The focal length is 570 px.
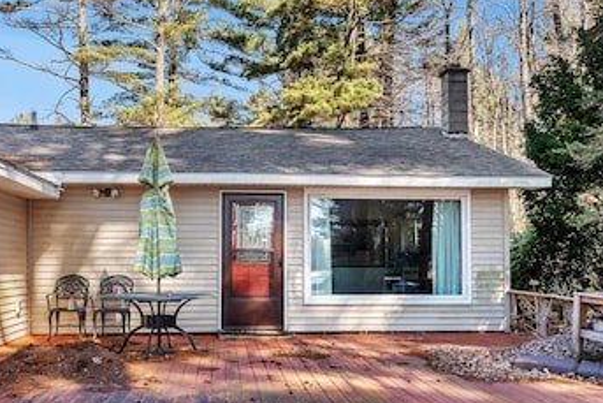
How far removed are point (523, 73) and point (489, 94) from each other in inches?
155

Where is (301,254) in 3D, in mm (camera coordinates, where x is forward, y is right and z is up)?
(7321, -16, -679)

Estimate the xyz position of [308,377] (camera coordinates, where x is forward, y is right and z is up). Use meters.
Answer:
(4.96, 0.05, -1.54)

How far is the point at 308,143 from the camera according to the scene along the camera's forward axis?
8.85m

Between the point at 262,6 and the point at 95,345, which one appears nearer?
the point at 95,345

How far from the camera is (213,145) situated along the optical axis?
8.45 metres

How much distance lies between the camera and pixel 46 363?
521cm

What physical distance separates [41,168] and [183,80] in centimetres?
959

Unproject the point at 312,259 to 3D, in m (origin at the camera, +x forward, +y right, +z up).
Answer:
(7.37, 0.12, -0.75)

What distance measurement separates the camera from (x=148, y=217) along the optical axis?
5745 mm

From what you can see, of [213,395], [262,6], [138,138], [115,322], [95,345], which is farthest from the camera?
[262,6]

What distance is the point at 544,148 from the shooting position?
8836 mm

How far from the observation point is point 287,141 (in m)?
8.91

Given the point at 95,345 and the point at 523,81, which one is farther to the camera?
the point at 523,81

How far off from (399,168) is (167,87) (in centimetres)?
919

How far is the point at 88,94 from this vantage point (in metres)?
15.0

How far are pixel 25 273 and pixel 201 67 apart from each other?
10.4 meters

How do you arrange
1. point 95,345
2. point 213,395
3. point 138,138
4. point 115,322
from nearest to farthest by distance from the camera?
point 213,395
point 95,345
point 115,322
point 138,138

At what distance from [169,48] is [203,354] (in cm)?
1168

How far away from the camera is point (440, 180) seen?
23.8 ft

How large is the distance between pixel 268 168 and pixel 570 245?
15.3 feet

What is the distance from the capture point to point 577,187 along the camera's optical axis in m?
8.59

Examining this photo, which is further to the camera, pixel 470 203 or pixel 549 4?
pixel 549 4
